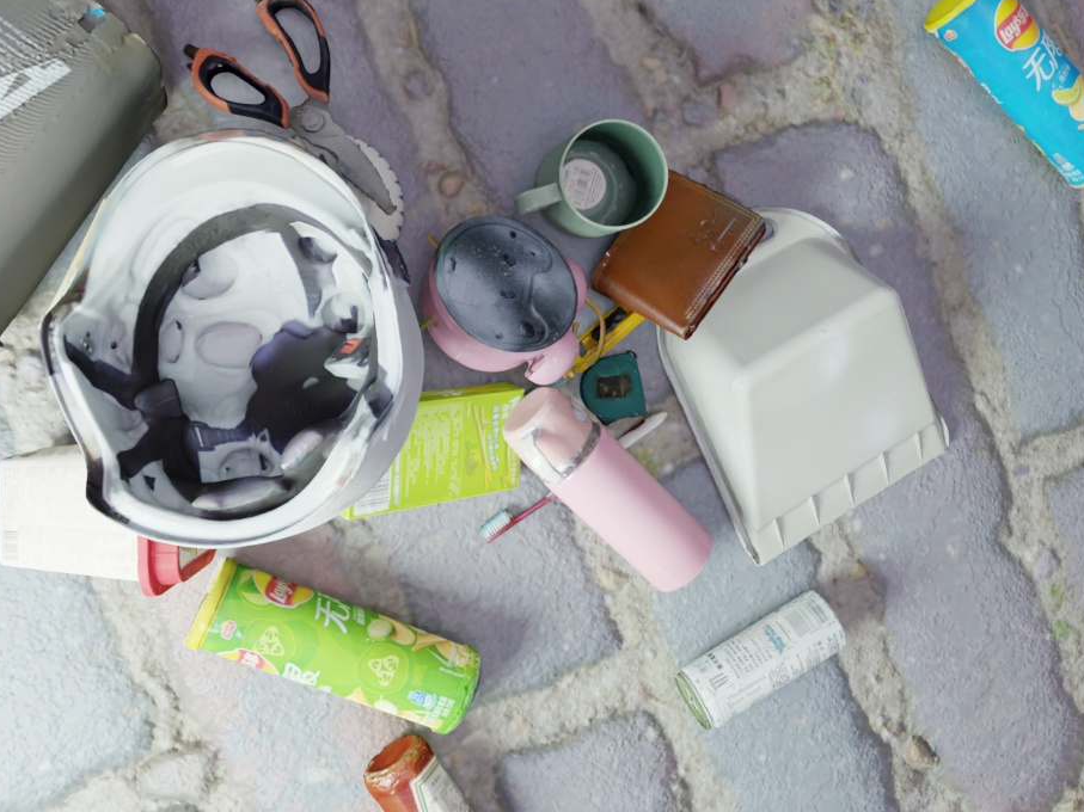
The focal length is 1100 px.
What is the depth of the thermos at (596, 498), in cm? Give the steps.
Edges: (524, 396), (706, 563)
Real size across the line of sight ≈ 19.8 cm
Size in pixels = √((706 - 524)² + (563 - 396)²) = 247 px
Depth = focal length · real size / size in pixels = 1100 · 19.8 / 247 = 88.2 cm
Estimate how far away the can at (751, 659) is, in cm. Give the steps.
Edges: (687, 705), (835, 613)
Real size across the line of sight ≈ 15.0 cm
Size in pixels = √((835 - 687)² + (705 - 613)²) = 174 px
Depth = focal length · real size / size in pixels = 1100 · 15.0 / 174 = 94.8 cm
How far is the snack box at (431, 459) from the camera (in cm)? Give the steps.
Edges: (341, 514), (519, 480)
Real size across the line of sight ≈ 14.0 cm
Size in pixels = √((519 - 341)² + (514 - 480)²) = 181 px
Depth = focal length · real size / size in pixels = 1100 · 14.0 / 181 = 85.1 cm
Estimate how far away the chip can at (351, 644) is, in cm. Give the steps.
Edges: (203, 599), (473, 697)
Real size across the line of sight ≈ 22.3 cm
Size in pixels = √((473 - 203)² + (697 - 599)²) = 287 px
Depth = focal length · real size / size in pixels = 1100 · 22.3 / 287 = 85.5 cm
